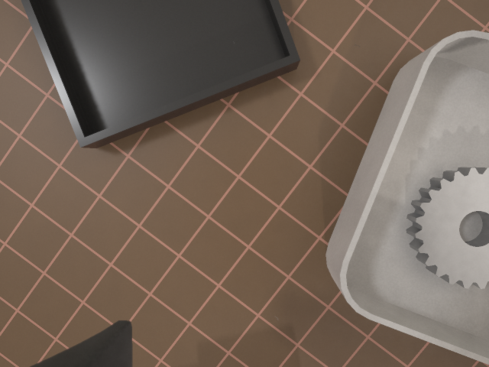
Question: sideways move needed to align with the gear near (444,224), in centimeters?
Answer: 5.4 cm to the right, roughly.

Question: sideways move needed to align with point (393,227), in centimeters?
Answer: 3.8 cm to the right, roughly.

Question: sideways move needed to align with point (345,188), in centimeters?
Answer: 1.9 cm to the right, roughly.

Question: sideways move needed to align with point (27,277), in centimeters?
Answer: 12.2 cm to the left, roughly.

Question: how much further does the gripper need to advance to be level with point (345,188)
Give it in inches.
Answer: 2.5 in from the fingertips.

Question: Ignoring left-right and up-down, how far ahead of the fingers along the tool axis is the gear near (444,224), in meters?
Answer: Roughly 0.049 m ahead of the tips.

